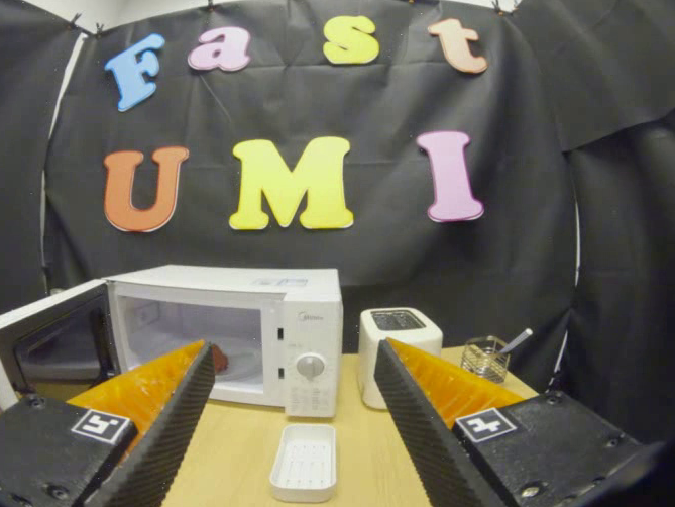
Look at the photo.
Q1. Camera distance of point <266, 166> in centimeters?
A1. 92.8 cm or so.

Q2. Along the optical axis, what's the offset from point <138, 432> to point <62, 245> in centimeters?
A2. Estimated 78.9 cm.

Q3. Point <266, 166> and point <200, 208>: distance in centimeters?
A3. roughly 25.3 cm

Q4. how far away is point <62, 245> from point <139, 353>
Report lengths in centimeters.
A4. About 70.8 cm.

